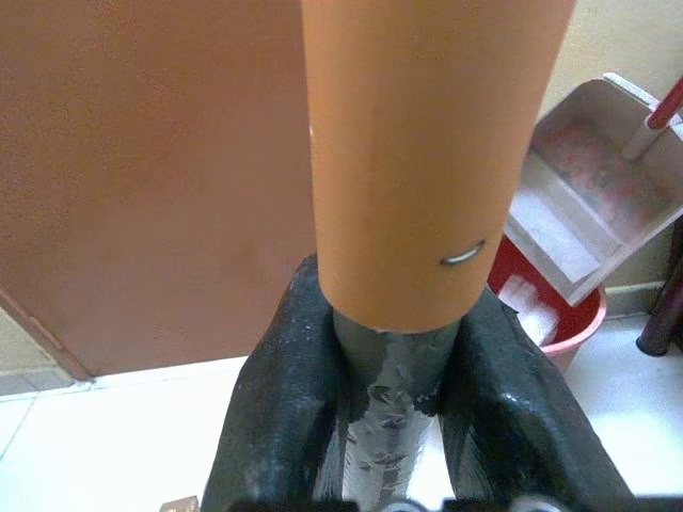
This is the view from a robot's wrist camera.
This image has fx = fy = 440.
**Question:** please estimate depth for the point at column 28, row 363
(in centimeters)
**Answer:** 103.2cm

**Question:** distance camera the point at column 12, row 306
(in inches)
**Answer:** 34.7in

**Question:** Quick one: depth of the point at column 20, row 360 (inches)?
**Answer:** 40.3in

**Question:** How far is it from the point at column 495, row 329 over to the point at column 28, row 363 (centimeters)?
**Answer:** 126.5cm

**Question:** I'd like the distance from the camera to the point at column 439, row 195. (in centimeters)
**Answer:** 6.0cm

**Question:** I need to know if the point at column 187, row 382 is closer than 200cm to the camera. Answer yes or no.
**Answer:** yes

